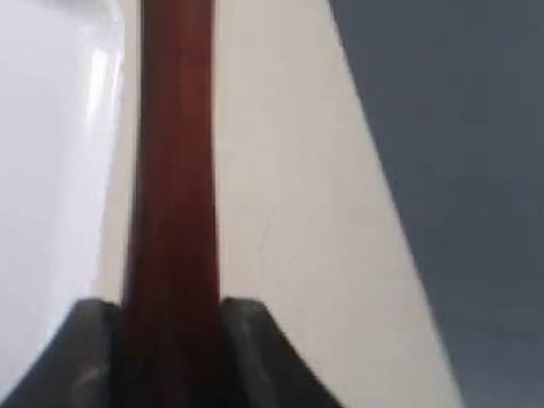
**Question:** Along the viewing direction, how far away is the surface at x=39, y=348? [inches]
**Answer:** 12.1

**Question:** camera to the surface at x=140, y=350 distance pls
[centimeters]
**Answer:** 10.6

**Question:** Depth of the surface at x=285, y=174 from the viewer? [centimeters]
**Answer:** 45.7

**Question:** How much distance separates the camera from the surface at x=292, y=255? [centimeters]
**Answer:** 46.6

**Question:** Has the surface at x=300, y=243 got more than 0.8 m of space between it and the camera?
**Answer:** no

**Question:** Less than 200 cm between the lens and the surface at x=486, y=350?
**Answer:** yes

